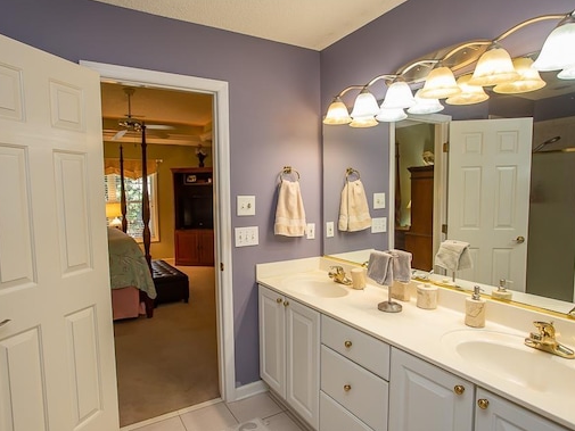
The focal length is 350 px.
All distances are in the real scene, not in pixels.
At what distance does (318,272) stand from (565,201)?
1545 millimetres

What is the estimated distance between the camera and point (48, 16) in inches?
68.0

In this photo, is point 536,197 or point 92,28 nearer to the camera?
point 536,197

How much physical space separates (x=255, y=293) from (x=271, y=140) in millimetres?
1086

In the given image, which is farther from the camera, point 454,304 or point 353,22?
point 353,22

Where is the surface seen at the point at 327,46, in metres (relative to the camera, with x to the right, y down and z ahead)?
(0.28, -1.21, 2.55)

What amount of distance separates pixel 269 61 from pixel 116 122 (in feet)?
13.6

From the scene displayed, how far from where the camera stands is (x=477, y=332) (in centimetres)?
150

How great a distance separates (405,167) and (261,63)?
118 cm

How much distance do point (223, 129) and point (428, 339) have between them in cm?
166

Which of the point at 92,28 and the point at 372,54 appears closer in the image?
the point at 92,28

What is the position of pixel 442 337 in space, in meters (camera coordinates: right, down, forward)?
(0.62, 0.49, 1.44)

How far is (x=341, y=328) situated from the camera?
1683 millimetres

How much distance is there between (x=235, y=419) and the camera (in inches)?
85.9

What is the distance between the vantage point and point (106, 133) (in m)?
5.17

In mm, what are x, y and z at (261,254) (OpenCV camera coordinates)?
(-190, 275, 2464)

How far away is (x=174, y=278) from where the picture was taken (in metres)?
4.43

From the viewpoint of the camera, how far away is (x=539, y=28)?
4.88 ft

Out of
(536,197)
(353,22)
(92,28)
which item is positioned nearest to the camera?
(536,197)

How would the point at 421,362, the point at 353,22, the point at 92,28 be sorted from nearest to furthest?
1. the point at 421,362
2. the point at 92,28
3. the point at 353,22

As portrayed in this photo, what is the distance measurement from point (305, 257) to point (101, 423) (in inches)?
64.0

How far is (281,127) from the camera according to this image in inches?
98.4

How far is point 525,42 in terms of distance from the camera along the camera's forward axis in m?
1.53
